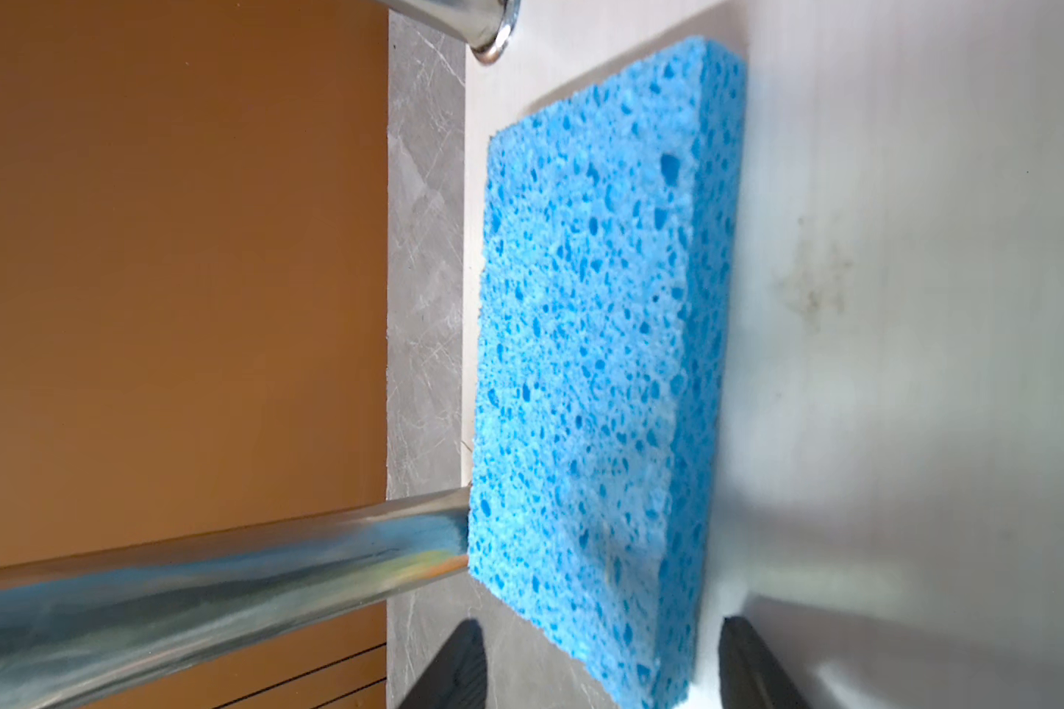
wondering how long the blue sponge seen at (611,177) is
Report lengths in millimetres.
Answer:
117mm
